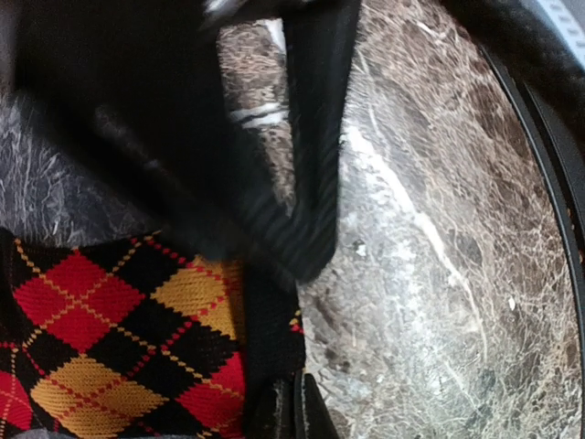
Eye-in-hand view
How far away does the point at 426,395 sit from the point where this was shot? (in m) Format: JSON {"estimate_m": 0.099}
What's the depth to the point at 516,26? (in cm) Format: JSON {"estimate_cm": 12.6}
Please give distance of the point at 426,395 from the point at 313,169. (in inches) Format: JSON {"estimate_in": 3.8}
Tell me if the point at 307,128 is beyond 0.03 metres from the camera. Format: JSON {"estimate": true}
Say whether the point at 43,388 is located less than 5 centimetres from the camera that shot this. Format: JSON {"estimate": false}
